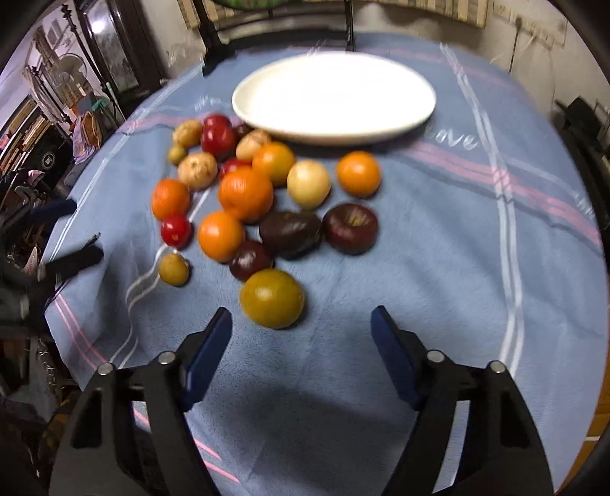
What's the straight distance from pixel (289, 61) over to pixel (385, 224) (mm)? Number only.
317
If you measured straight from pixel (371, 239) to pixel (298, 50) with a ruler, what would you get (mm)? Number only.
500
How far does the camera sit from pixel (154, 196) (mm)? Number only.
196
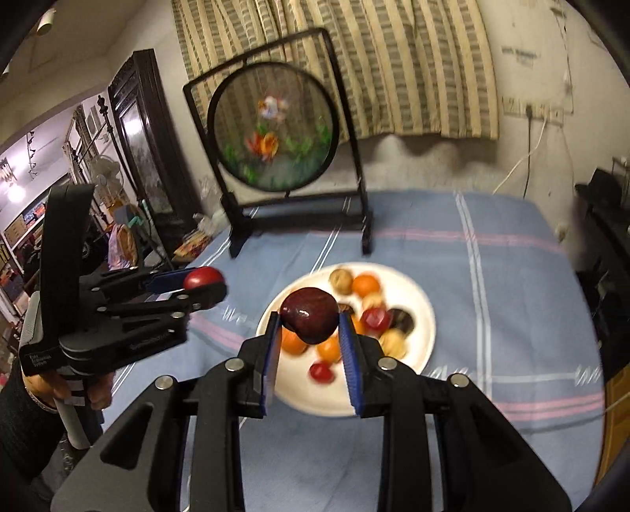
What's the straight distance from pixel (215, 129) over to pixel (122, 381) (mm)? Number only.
590
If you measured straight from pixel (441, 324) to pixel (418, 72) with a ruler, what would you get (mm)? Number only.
889
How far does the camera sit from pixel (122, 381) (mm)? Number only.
337
